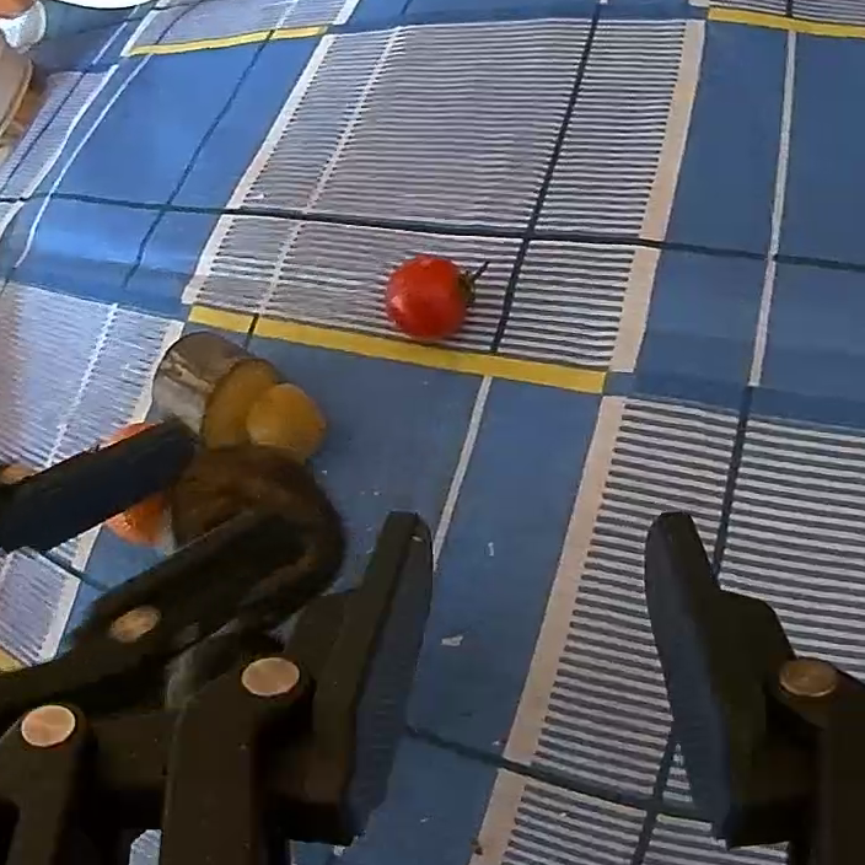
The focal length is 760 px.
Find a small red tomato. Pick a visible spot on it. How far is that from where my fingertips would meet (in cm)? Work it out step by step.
Where the fingertips would meet: pixel (543, 539), depth: about 12.9 cm
Small red tomato: pixel (426, 296), depth: about 22.5 cm
Ahead = object depth - fingertip depth = 22.5 - 12.9 = 9.6 cm
Right of the fingertips: about -3.4 cm
Down from the fingertips: about -4.7 cm
Total distance = sqrt(ahead^2 + right^2 + down^2) = sqrt(9.6^2 + (-3.4)^2 + (-4.7)^2) = 11.2 cm
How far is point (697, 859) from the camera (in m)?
0.146
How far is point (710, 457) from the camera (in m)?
0.197
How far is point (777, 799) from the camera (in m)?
0.064
